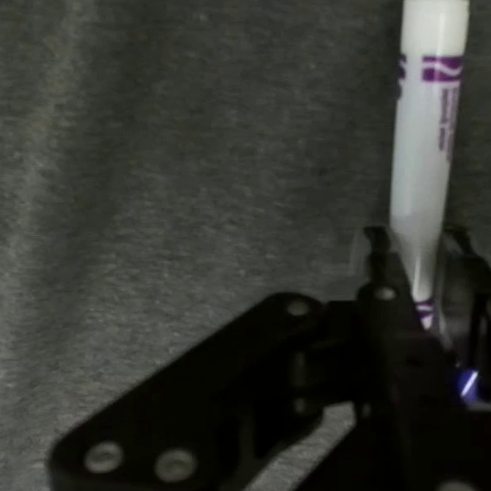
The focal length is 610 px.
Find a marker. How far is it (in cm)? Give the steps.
Position in the image: (425, 133)
Endpoints: (392, 150), (452, 155)
Size in pixels = √((452 − 392)² + (155 − 150)²) = 60 px
Physical size ≈ 1.5 cm
Depth = focal length × physical size ÷ size in pixels = 610 × 1.5 ÷ 60 = 15.2 cm
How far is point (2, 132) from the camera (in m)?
0.18
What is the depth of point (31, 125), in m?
0.18
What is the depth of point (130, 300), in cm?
19.6
